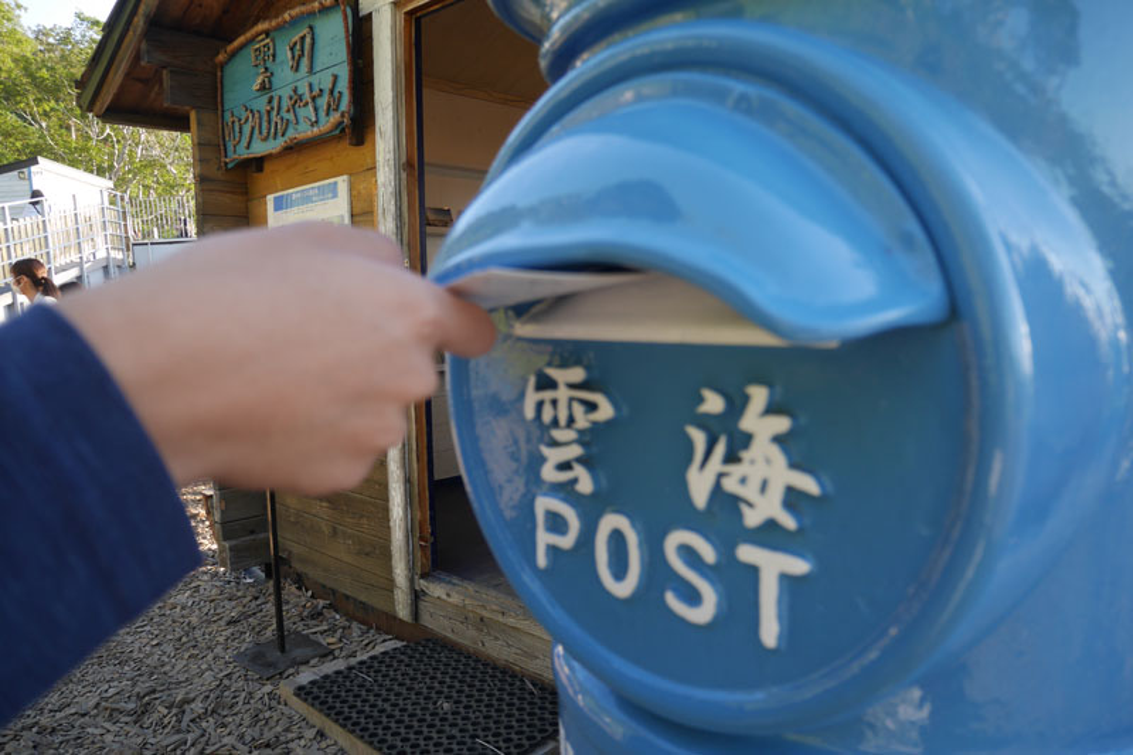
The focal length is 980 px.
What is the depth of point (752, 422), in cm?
81.3
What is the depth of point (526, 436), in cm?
94.5
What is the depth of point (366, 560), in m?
2.975
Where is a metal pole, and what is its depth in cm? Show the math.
Pixel: (275, 575)
Opposite edges: (269, 490), (281, 655)
Size in pixels = √((281 − 269)² + (655 − 490)²) = 165 px
Real size ≈ 48.3 cm
Depth = focal length × real size / size in pixels = 980 × 48.3 / 165 = 286.9 cm
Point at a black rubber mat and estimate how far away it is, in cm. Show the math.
Pixel: (436, 703)
Opposite edges: (295, 691), (555, 717)
Size in pixels = √((555 − 295)² + (717 − 691)²) = 261 px
Real size ≈ 62.1 cm
Depth = focal length × real size / size in pixels = 980 × 62.1 / 261 = 233.2 cm
